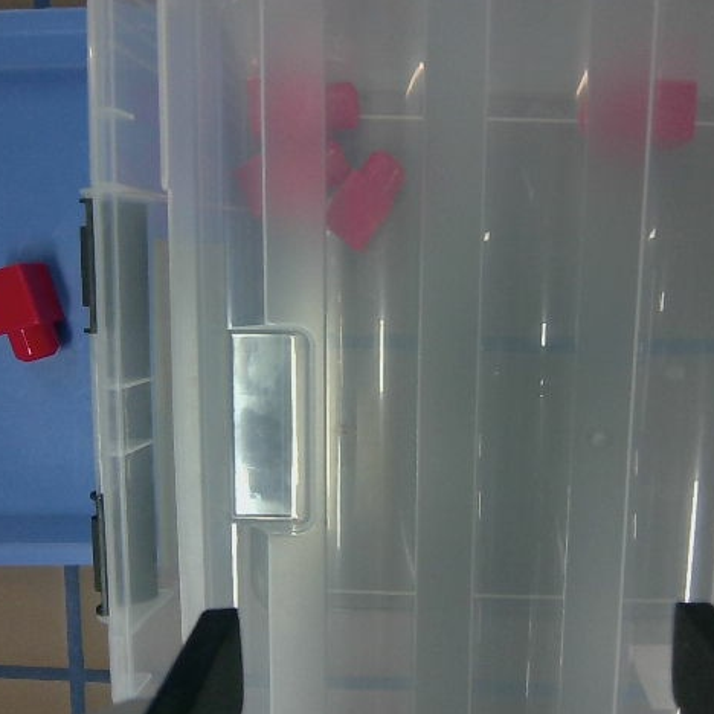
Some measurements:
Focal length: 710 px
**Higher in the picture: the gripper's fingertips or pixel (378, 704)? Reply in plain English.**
The gripper's fingertips are higher in the picture.

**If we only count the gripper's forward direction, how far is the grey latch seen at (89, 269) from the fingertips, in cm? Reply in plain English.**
The forward offset of the grey latch seen at (89, 269) from the gripper's fingertips along the approach axis is 12.5 cm.

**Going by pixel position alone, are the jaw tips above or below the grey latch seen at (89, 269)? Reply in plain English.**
In the photo, the jaw tips are below the grey latch seen at (89, 269).

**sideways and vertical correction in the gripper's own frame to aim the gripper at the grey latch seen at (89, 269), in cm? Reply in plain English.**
Aligning the claw with the grey latch seen at (89, 269) in the gripper's frame takes 13.4 cm left and 8.2 cm up.

